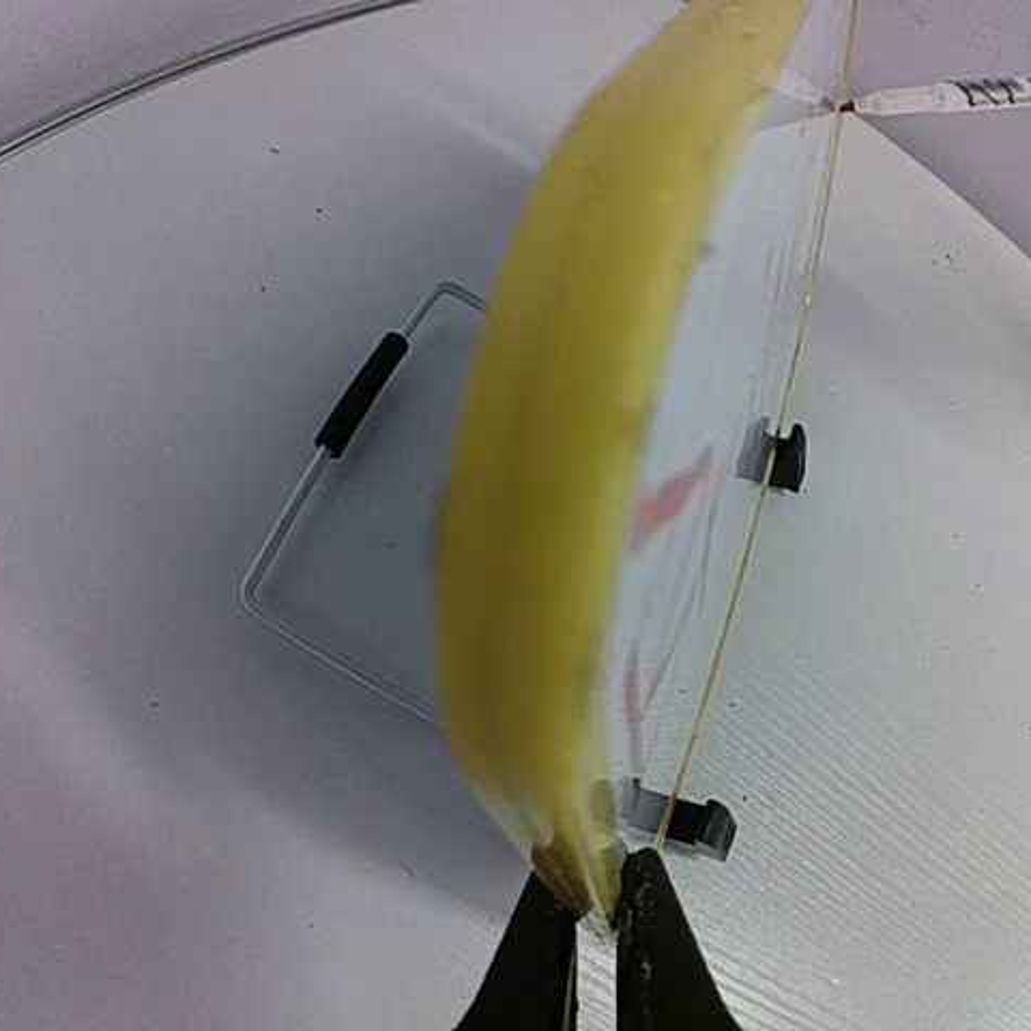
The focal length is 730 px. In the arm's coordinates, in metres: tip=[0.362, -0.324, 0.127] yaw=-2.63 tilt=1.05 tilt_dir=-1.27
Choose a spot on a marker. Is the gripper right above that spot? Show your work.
Marker: pixel (1017, 91)
Spot straight below the gripper: (469, 893)
Offset right in the picture ≈ 0.114 m
Offset up in the picture ≈ 0.197 m
Picture right, in the arm's axes = (cos(yaw), sin(yaw)) = (cos(-2.63), sin(-2.63)) = (-0.872, -0.490)
Picture up, in the arm's axes = (-sin(yaw), cos(yaw)) = (0.490, -0.872)
Move = offset right * picture right + offset up * picture up = 0.114 * (-0.872, -0.490) + 0.197 * (0.490, -0.872) = (-0.003, -0.228) m
Target = tip + move = (0.362, -0.324) + (-0.003, -0.228) = (0.359, -0.552) m
Length of the move = sqrt((-0.003)^2 + (-0.228)^2) = 0.228 m
Lined up (within 0.02 m)? 0.228 >= 0.02, so no
